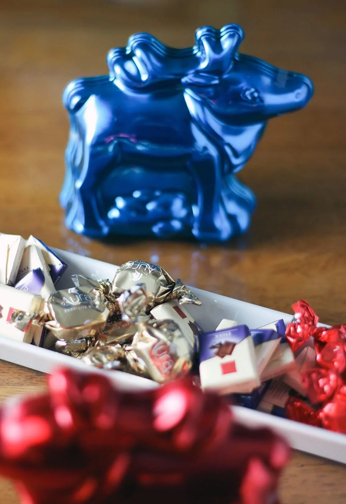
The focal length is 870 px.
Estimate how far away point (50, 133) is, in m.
0.621
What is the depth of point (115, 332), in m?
0.422
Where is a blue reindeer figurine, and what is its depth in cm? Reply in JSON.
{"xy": [171, 137], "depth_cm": 48.8}
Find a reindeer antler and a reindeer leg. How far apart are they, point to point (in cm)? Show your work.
Reindeer antler: pixel (174, 61), depth: about 47.6 cm
Reindeer leg: pixel (209, 199), depth: about 50.6 cm
Difference across the image: about 7.7 cm
Depth difference = 50.6 - 47.6 = 3.0 cm
Straight-line distance = sqrt(difference across the image^2 + depth difference^2) = sqrt(7.7^2 + 3.0^2) = 8.3 cm
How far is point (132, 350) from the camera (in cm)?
40.3
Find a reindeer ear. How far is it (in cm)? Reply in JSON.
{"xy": [200, 79], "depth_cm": 47.2}
